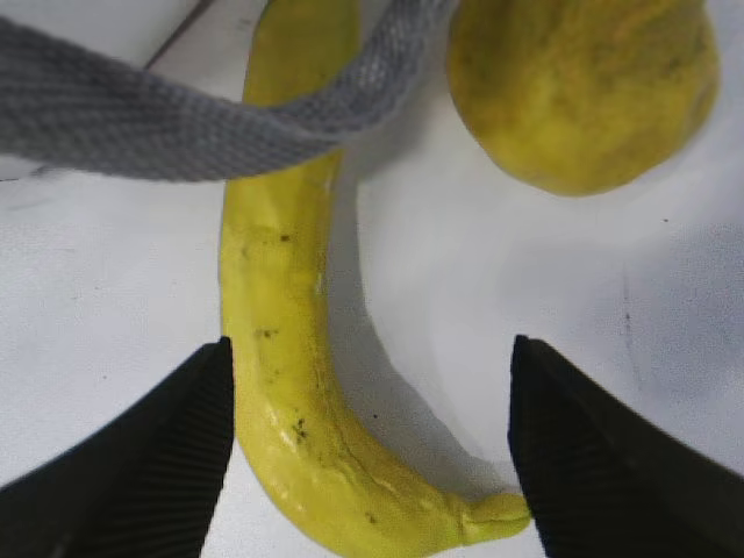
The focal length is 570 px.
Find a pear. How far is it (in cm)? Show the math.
Pixel: (581, 94)
Opposite edges: (453, 98), (715, 98)
Span in the image = 715 - 453 = 262 px
Physical span ≈ 7.3 cm
Distance = focal length * physical span / span in the image = 570 * 7.3 / 262 = 15.9 cm
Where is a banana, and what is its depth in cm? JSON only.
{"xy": [285, 337], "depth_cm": 18.2}
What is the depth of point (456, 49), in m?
0.175
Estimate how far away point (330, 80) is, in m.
0.175
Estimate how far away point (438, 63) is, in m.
0.206
